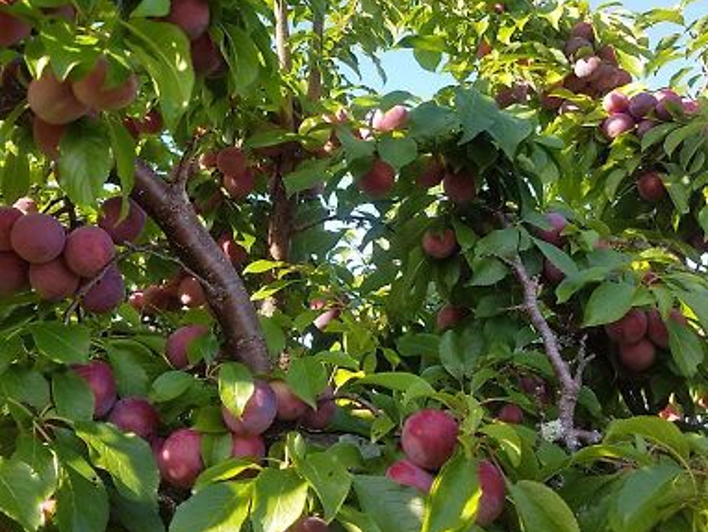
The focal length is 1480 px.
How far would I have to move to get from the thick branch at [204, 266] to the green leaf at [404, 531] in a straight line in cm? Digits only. 32.4
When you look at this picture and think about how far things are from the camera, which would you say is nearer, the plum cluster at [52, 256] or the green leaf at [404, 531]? green leaf
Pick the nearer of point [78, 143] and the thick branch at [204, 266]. point [78, 143]
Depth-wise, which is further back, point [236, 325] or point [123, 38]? point [236, 325]
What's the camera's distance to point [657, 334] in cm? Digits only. 132.0
